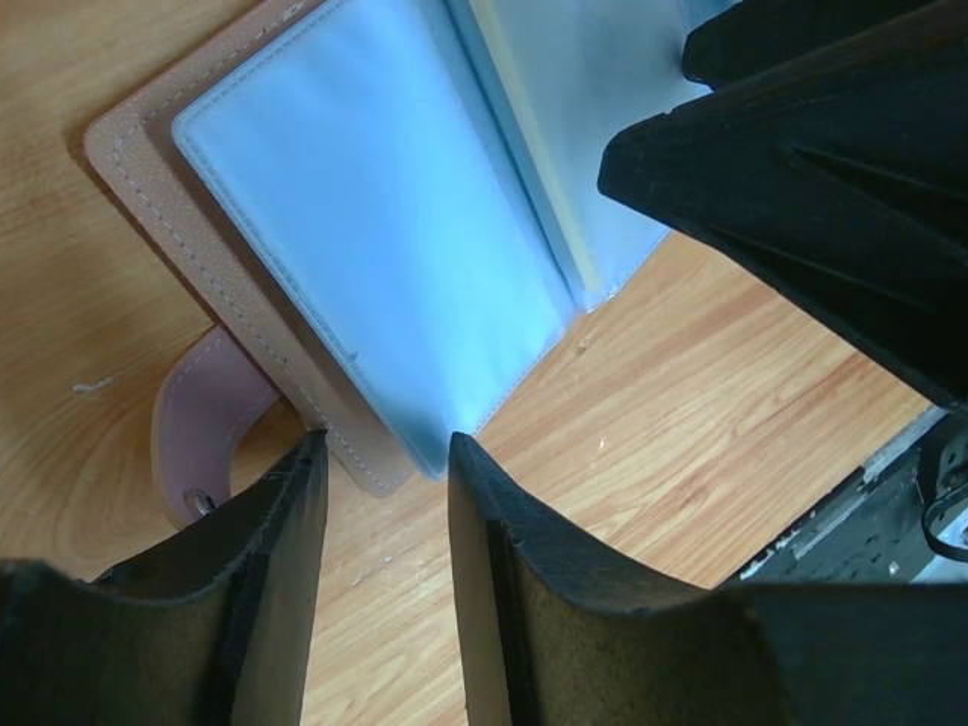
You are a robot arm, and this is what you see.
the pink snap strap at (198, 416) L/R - left
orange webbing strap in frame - no
